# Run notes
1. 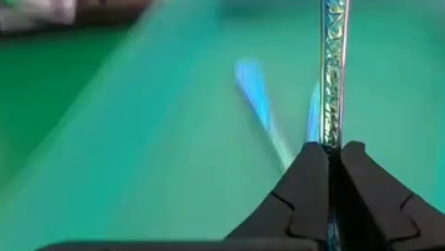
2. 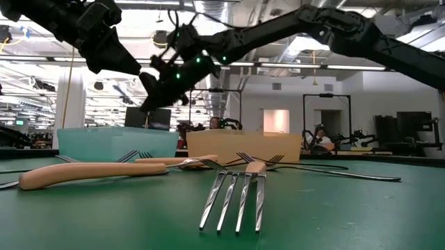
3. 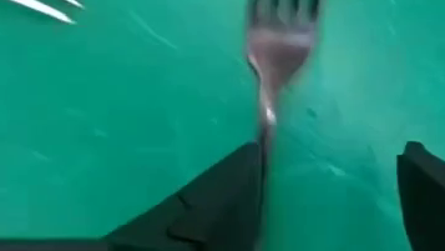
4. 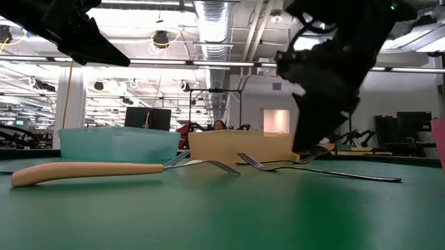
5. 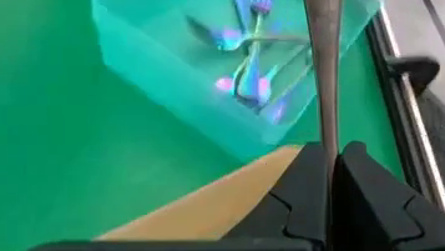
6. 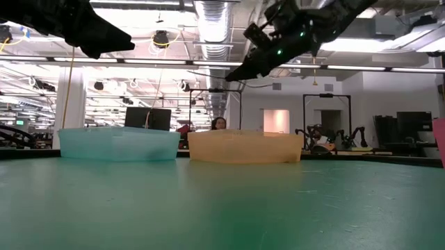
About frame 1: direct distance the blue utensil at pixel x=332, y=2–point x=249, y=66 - 18.5 cm
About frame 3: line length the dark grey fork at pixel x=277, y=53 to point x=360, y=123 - 4.0 cm
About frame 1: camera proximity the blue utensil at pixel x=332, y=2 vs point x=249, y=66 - the blue utensil at pixel x=332, y=2
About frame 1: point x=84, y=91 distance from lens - 29.6 cm
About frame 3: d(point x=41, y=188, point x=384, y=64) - 13.1 cm
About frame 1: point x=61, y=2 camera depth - 31.2 cm
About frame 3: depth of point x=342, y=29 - 14.6 cm
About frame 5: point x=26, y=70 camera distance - 34.5 cm
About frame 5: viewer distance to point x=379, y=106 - 42.6 cm
